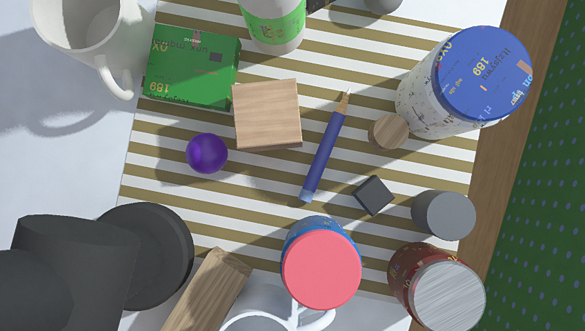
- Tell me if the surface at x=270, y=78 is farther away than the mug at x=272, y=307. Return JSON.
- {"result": true}
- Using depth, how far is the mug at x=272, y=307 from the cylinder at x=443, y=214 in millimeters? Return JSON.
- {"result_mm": 178}
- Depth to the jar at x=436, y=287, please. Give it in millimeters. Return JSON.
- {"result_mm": 381}
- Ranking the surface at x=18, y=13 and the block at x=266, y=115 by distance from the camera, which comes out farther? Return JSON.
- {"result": "surface at x=18, y=13"}
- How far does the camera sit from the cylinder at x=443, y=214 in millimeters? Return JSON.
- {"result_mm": 423}
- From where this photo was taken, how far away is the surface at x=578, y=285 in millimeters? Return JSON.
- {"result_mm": 767}
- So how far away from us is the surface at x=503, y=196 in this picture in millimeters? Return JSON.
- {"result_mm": 1111}
